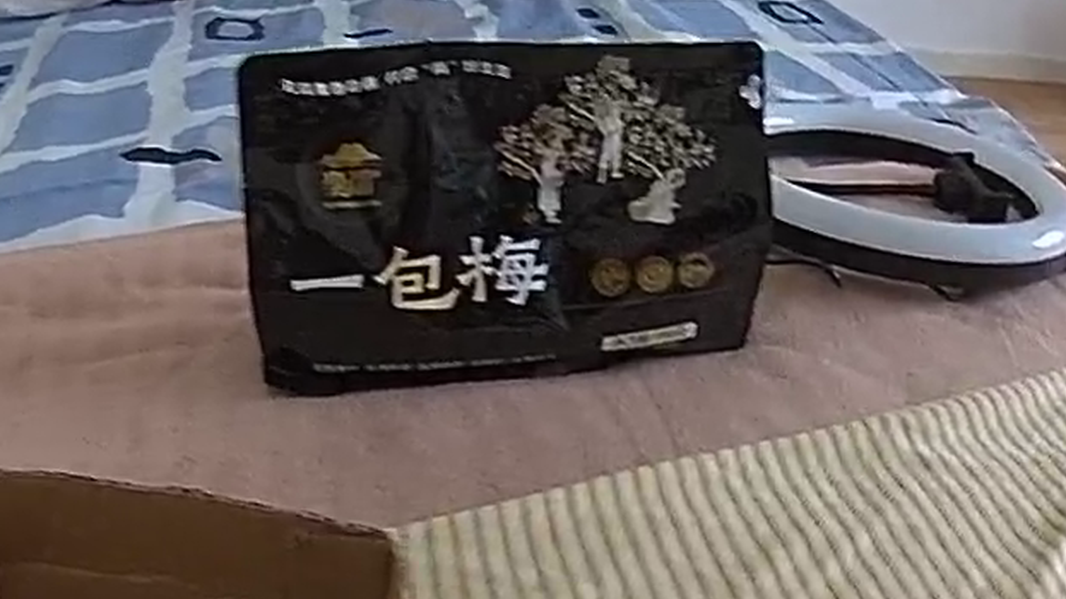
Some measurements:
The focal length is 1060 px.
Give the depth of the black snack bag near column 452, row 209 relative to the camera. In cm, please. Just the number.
44.7

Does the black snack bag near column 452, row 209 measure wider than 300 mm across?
No

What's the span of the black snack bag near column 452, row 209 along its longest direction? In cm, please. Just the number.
23.2

